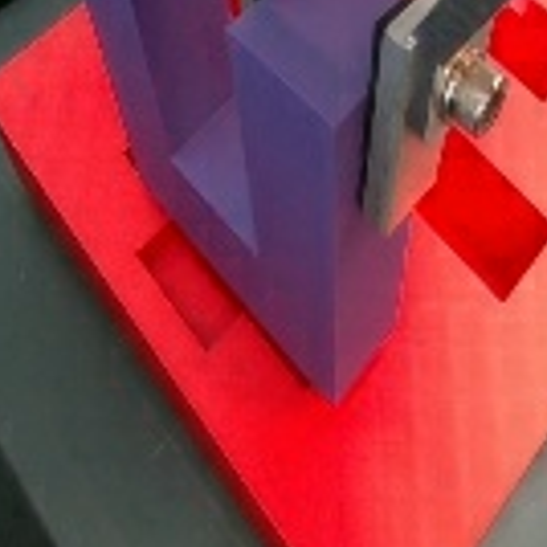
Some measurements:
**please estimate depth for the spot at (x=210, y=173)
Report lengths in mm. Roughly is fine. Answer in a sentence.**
The spot at (x=210, y=173) lies at roughly 200mm from the camera.

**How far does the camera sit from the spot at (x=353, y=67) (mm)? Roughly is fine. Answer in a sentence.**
Measured from the camera, the spot at (x=353, y=67) is 123mm away.

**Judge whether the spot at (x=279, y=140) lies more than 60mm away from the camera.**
yep

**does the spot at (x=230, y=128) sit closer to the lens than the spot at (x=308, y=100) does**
nope

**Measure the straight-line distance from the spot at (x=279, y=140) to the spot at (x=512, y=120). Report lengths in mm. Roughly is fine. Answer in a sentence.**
distance from the spot at (x=279, y=140) to the spot at (x=512, y=120) is roughly 152mm

